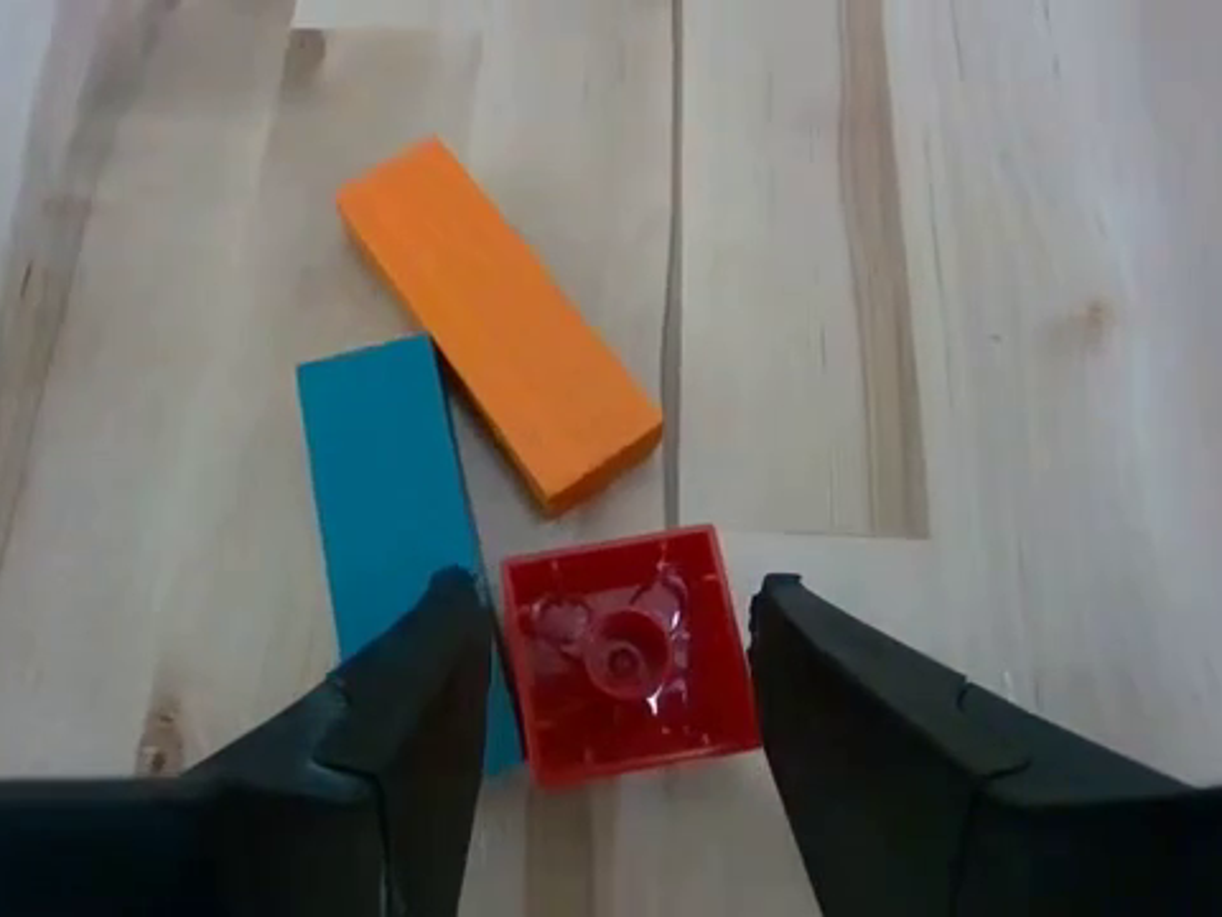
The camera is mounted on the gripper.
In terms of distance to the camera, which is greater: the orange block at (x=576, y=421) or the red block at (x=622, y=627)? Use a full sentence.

Between the orange block at (x=576, y=421) and the red block at (x=622, y=627), the one lying at greater depth is the orange block.

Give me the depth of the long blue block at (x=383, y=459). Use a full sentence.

The distance between the lens and the long blue block at (x=383, y=459) is 135 mm.

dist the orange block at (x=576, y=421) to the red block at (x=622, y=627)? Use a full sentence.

The actual distance between the orange block at (x=576, y=421) and the red block at (x=622, y=627) is close to 38 mm.

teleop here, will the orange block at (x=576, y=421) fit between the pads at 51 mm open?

yes

